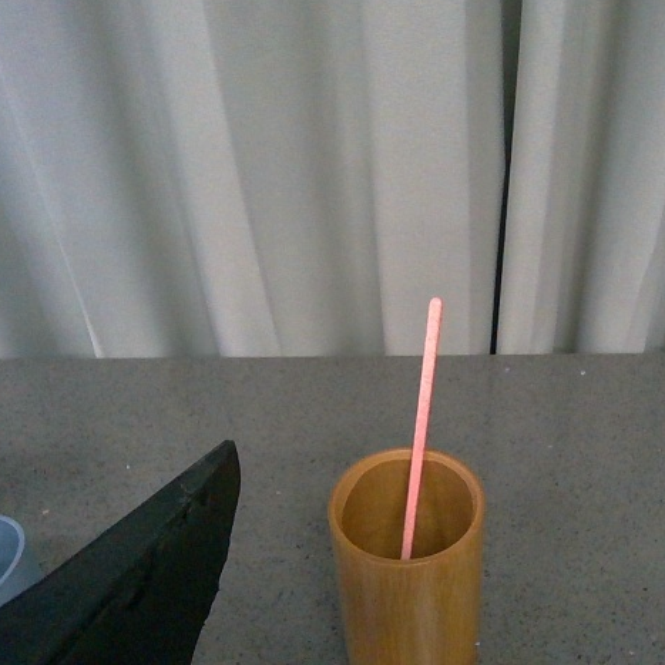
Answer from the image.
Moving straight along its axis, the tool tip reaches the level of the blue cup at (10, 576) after 11.2 centimetres.
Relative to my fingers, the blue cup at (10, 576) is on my left.
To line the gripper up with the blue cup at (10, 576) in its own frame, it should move 21.9 centimetres to the left and 18.7 centimetres down.
